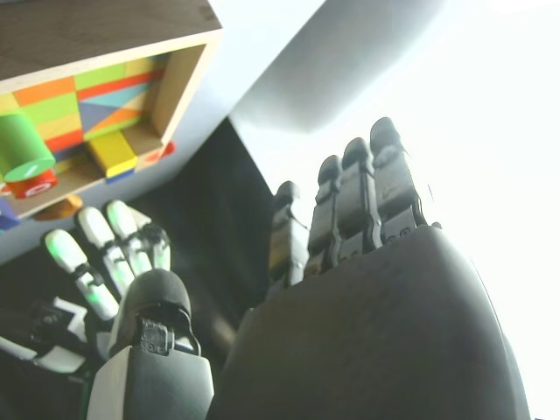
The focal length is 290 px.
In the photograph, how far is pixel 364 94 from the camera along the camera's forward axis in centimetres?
45.1

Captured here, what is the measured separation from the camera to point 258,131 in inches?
22.31

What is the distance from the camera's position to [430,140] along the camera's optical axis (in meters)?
0.45

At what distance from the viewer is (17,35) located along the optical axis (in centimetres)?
10.8

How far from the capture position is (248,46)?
27.0cm

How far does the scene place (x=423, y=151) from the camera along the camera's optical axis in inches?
18.25

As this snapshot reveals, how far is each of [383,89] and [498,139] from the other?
17.7cm

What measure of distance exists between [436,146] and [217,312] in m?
0.74

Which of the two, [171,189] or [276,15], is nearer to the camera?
[276,15]

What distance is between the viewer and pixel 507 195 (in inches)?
17.40

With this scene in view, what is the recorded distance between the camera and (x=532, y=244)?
0.47 metres

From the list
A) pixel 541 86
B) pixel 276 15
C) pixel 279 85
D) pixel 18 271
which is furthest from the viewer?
pixel 18 271

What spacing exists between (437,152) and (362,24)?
0.22 meters

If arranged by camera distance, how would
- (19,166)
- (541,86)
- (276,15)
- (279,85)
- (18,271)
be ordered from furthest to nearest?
(18,271) > (279,85) > (541,86) > (276,15) > (19,166)

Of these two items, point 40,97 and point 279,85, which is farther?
point 279,85

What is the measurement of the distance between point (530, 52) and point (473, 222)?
0.848 feet

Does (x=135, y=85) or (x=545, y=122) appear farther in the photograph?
(x=545, y=122)

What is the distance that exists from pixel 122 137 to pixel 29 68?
18.0 centimetres

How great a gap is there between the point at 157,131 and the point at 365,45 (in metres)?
0.31

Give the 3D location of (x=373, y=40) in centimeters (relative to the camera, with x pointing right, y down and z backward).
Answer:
(10.2, -25.3, -39.8)

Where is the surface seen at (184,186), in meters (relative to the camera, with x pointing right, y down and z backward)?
(-0.319, -0.102, -0.798)

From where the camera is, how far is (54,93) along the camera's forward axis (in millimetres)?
170

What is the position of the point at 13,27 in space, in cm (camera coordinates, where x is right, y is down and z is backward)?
(-11.2, -7.7, -10.8)
